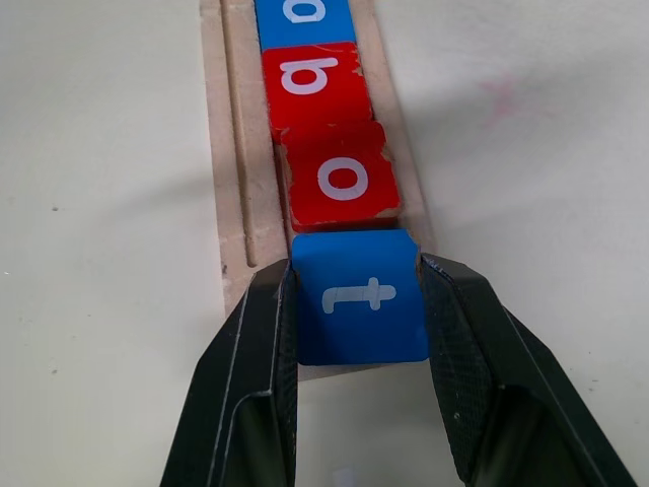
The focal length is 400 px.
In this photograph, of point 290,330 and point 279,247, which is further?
point 279,247

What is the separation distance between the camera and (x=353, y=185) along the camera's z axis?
0.111 meters

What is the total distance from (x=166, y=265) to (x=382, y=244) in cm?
6.5

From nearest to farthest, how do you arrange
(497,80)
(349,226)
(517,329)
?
(517,329) < (349,226) < (497,80)

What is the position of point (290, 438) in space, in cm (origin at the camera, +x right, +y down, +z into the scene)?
(-0.5, 3.4, 7.0)

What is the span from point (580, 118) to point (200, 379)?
0.154 m

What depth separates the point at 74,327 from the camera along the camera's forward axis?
11.6cm

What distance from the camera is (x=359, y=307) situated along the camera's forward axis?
94 mm

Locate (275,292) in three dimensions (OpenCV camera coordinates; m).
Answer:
(-0.008, 0.010, 0.076)

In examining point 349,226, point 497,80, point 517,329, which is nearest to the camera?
point 517,329

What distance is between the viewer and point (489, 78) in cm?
14.5

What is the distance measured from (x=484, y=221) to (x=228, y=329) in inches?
3.56

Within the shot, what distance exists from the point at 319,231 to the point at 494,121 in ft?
0.258

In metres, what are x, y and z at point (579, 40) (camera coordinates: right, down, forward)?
(0.102, -0.079, 0.155)

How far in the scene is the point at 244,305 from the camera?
74 mm

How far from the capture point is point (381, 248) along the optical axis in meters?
0.099

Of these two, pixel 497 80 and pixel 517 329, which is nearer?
pixel 517 329

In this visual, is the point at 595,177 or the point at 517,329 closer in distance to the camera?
the point at 517,329

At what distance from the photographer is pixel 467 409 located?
0.220ft

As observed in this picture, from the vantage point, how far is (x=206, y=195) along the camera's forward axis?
0.124 metres

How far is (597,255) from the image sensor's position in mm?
126

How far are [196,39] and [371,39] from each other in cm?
6.3

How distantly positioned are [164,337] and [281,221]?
4.7cm
